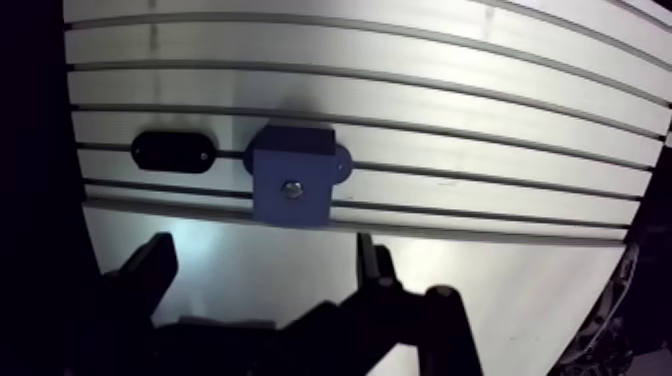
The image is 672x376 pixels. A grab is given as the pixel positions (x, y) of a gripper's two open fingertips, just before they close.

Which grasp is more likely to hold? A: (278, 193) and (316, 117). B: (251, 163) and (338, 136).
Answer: B

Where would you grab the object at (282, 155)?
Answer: [[250, 172], [340, 178]]

